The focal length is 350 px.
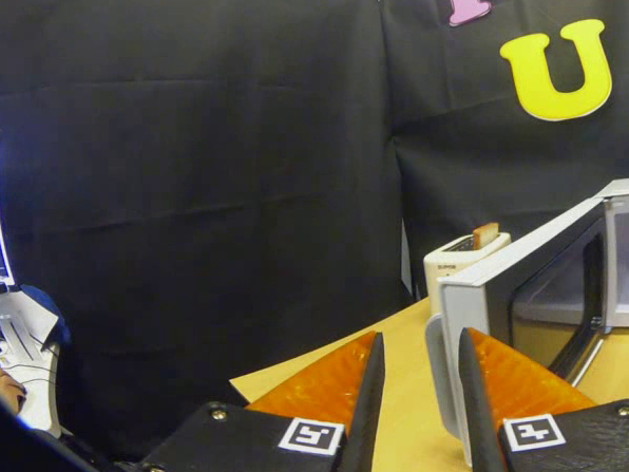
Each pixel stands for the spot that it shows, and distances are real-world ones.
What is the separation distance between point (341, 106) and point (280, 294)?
657mm

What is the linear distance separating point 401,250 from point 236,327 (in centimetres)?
60.7

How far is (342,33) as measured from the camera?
0.965m

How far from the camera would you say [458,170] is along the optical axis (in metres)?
0.960

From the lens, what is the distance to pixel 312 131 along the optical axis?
96.0 centimetres

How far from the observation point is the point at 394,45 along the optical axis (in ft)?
3.419

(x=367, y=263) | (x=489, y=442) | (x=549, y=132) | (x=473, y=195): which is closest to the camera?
(x=489, y=442)

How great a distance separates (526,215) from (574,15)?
681 millimetres

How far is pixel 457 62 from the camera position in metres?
0.867

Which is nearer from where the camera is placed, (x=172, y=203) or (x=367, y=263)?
(x=172, y=203)

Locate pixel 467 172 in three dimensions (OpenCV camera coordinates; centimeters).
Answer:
(44.8, -21.5, 93.8)

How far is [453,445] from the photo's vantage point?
0.956 feet

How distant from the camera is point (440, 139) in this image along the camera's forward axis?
0.983 metres

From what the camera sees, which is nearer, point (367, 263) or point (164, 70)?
point (164, 70)

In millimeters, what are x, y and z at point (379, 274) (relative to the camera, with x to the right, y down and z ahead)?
(203, 141, 1091)

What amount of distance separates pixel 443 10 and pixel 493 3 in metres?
0.188

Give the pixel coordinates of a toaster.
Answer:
[465,261]

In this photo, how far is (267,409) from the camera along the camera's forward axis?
0.095 m
